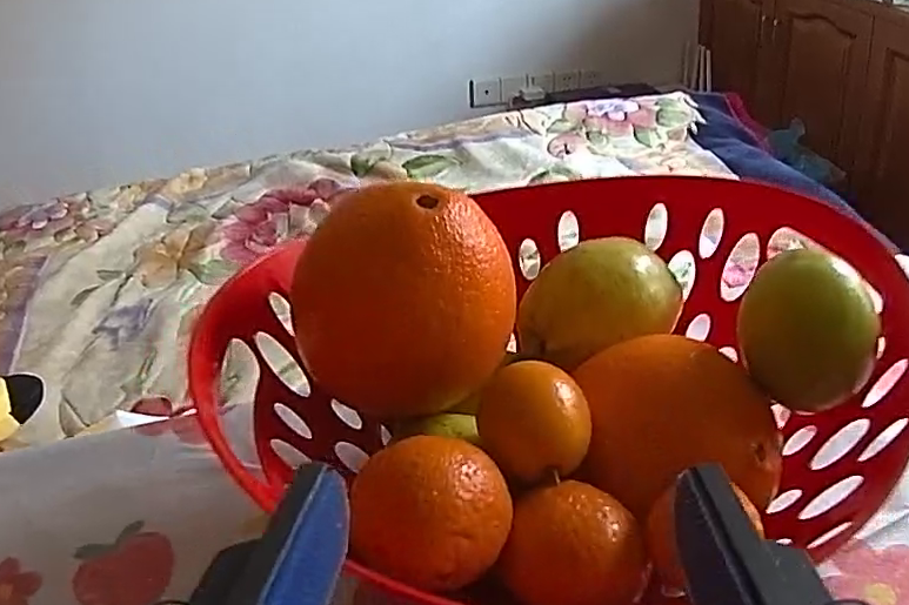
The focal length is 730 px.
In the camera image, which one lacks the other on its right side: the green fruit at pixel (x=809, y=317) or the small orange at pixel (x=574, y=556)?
The green fruit.
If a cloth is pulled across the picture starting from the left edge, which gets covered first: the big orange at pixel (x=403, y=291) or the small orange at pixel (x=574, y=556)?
The big orange.
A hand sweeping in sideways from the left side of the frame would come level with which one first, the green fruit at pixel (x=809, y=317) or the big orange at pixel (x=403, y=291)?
The big orange.
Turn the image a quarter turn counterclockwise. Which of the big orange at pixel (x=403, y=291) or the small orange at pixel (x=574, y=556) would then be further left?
The big orange.
